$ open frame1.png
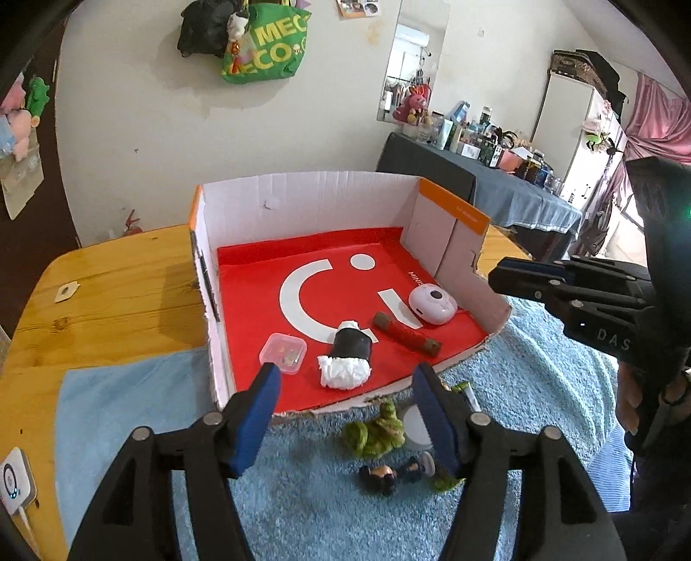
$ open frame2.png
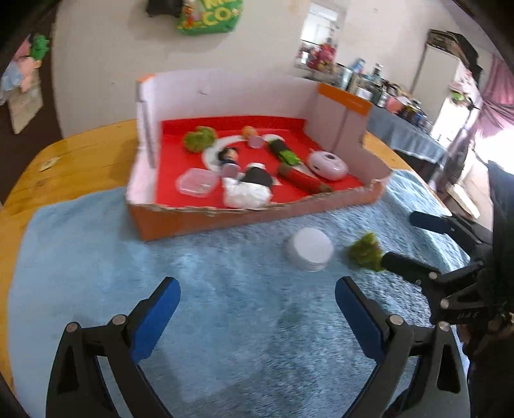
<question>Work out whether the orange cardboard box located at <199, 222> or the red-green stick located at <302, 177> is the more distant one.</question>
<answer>The red-green stick.</answer>
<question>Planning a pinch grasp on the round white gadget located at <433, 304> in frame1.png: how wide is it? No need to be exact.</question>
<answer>53 millimetres.</answer>
